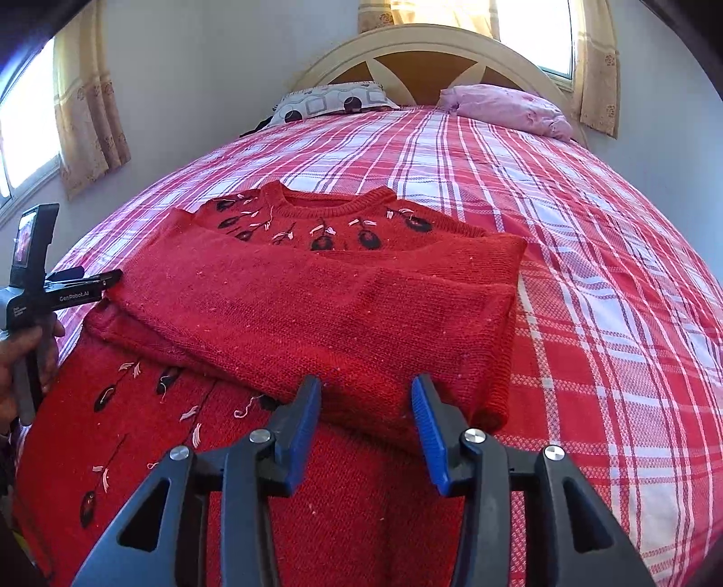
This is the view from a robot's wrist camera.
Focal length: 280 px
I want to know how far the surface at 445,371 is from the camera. That's 4.3 inches.
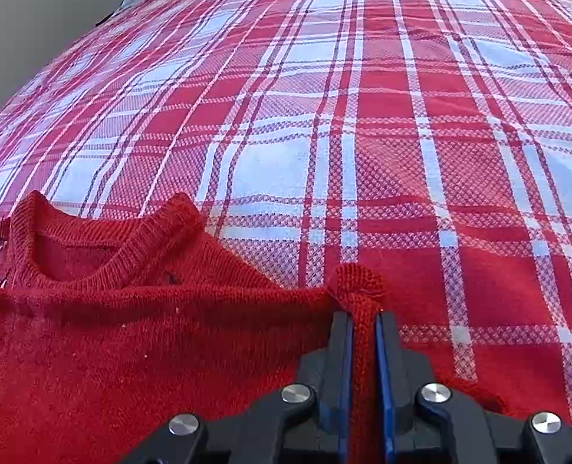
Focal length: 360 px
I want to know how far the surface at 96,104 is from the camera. That's 13.3 inches.
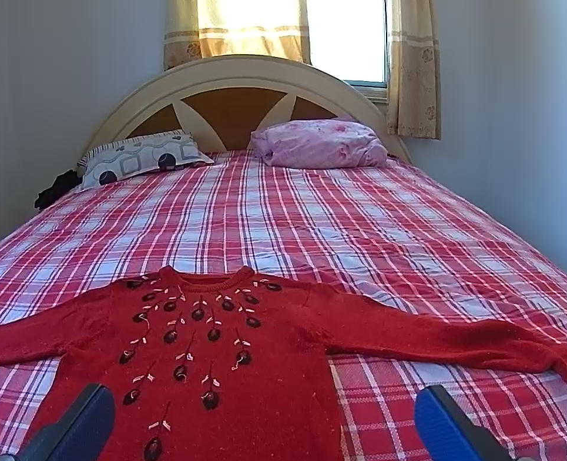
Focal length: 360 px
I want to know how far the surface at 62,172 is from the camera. That's 76.3 inches.
